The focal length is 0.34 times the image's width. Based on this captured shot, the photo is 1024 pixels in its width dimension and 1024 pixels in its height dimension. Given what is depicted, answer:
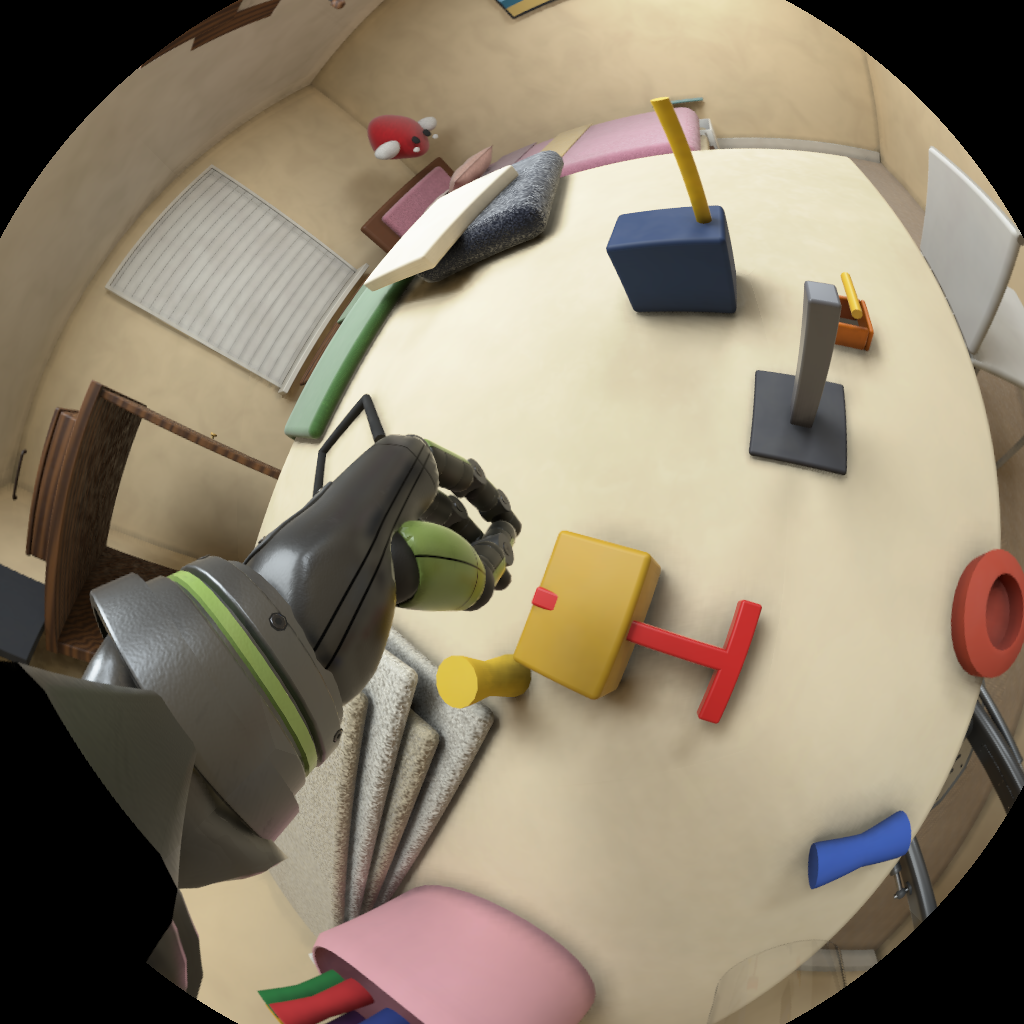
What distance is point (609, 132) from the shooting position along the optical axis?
49.58 inches

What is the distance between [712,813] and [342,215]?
420.6cm

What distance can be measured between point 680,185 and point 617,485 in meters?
0.741

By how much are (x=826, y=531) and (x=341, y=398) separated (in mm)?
1079

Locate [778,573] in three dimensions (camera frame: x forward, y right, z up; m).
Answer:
(0.249, 0.241, -0.056)

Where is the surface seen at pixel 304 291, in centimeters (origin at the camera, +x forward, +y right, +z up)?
(225.7, -181.5, 192.9)

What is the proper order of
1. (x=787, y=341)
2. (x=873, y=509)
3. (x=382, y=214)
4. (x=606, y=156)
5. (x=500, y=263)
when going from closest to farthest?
(x=873, y=509), (x=787, y=341), (x=500, y=263), (x=606, y=156), (x=382, y=214)

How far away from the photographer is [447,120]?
1.817m

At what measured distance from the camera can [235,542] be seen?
7.791 ft

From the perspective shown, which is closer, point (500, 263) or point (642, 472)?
point (642, 472)

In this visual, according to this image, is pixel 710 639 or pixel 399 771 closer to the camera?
pixel 710 639

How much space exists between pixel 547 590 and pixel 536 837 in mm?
297

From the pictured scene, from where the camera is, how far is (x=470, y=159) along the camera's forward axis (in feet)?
5.963

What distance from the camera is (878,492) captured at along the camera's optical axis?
0.203m

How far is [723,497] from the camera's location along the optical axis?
0.299 m

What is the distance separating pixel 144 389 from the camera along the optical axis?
1.471 meters

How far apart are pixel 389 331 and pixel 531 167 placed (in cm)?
65.6

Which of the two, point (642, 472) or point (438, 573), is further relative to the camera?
point (642, 472)

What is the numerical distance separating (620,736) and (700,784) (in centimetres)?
9.6

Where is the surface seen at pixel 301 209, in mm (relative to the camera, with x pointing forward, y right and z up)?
(1932, -1937, 2783)

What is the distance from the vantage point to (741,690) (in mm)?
234

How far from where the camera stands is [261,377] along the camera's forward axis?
2.216 m

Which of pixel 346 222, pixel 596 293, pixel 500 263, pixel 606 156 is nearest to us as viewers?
pixel 596 293
